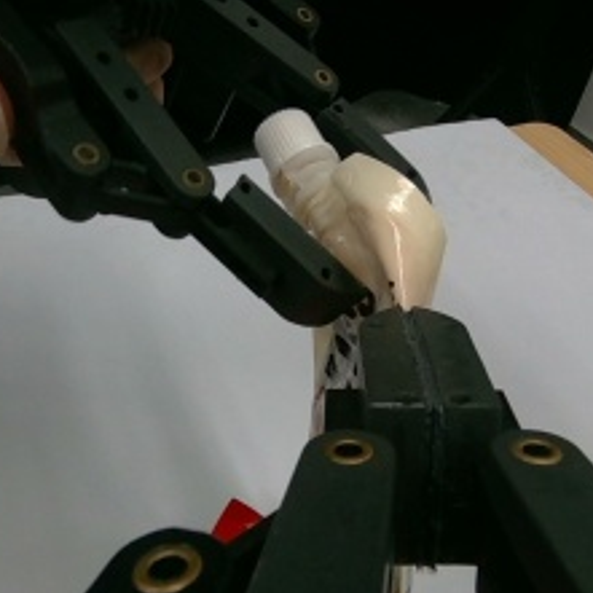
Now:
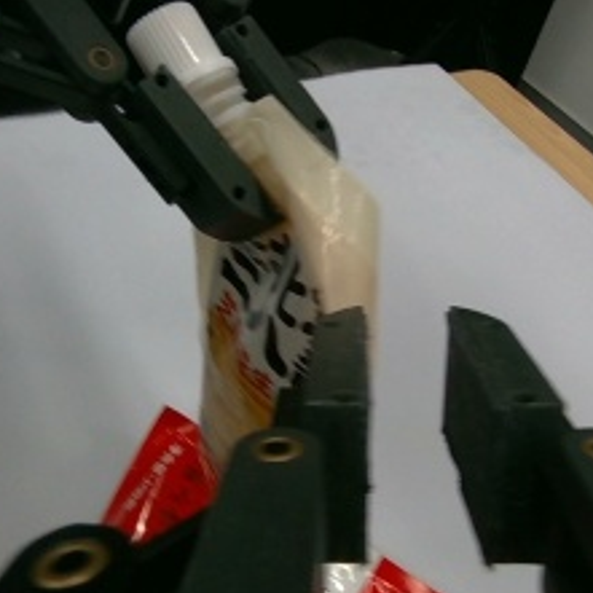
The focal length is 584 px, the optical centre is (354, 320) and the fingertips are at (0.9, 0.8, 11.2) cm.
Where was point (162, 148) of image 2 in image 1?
[251, 246]
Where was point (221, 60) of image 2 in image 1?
[316, 140]
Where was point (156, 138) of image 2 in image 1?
[245, 237]
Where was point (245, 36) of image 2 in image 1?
[341, 112]
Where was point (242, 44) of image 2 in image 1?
[341, 118]
